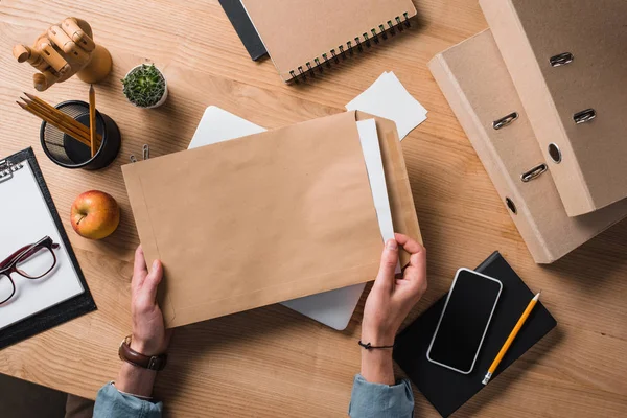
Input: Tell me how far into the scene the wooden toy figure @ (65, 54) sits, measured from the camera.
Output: The camera is 32.2 inches from the wooden toy figure @ (65, 54).
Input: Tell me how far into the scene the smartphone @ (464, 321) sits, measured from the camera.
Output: The camera is 36.0 inches from the smartphone @ (464, 321).
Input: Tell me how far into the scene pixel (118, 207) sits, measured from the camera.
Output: The camera is 36.5 inches from pixel (118, 207).
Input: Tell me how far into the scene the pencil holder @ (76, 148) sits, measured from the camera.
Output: The camera is 35.5 inches from the pencil holder @ (76, 148).
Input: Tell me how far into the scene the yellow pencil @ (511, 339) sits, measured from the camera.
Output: The camera is 35.8 inches from the yellow pencil @ (511, 339).
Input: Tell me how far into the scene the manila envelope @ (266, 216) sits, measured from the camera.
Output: The camera is 34.2 inches from the manila envelope @ (266, 216).
